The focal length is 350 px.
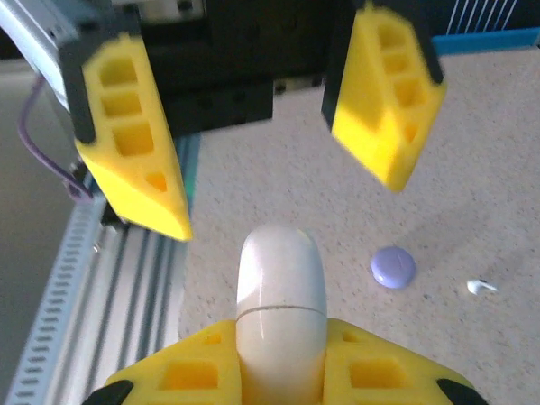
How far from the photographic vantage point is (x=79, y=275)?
1.447 feet

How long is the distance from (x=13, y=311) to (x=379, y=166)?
476mm

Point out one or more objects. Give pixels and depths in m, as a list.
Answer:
- speckled table (491,170): 0.485 m
- white earbud (479,285): 0.379 m
- charging case (277,270): 0.077 m

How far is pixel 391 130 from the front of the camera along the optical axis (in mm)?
116

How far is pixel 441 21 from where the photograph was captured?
2.256ft

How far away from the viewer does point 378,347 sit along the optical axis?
7.3cm

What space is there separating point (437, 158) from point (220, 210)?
321 millimetres

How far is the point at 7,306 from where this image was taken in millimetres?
426

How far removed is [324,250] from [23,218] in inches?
16.69

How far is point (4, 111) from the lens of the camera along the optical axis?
659 millimetres

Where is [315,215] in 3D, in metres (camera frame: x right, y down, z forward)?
(0.060, 0.017, 0.466)

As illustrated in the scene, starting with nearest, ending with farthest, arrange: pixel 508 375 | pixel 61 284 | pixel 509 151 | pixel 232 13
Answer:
1. pixel 232 13
2. pixel 508 375
3. pixel 61 284
4. pixel 509 151

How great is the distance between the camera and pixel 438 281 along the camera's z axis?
1.306 ft

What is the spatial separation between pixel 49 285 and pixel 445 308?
0.470 meters

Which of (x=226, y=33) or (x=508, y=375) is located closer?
(x=226, y=33)

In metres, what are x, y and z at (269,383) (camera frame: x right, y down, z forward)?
(0.000, 0.036, 0.069)

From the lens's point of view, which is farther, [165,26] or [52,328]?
[52,328]

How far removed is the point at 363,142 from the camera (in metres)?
0.136
